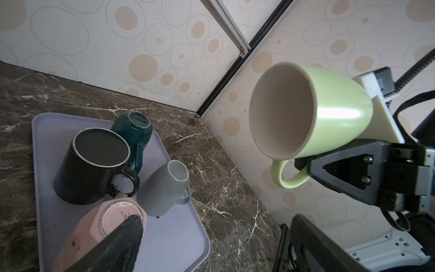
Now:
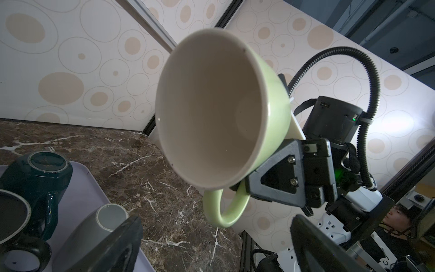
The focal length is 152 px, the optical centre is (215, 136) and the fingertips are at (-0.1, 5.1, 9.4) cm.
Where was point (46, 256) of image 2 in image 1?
[137, 185]
